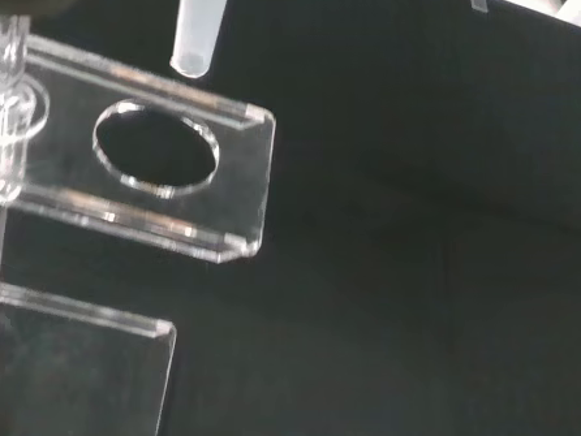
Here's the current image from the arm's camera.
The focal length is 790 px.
Depth reading at the surface at x=288, y=9?
A) 125.0 cm B) 217.7 cm C) 379.2 cm D) 71.7 cm
D

The surface at x=447, y=358 and the surface at x=167, y=43: which one is nearer to the camera?
A) the surface at x=167, y=43 B) the surface at x=447, y=358
B

Does the camera see the surface at x=338, y=301 at a greater distance than the surface at x=360, y=76?
A) Yes B) No
B

Could you estimate how far the surface at x=321, y=67 is from the camera?
A) 40.1 cm B) 67.9 cm C) 115.1 cm
B

Estimate depth: the surface at x=335, y=108.
A) 21.0 cm B) 65.0 cm C) 11.9 cm D) 36.9 cm
B

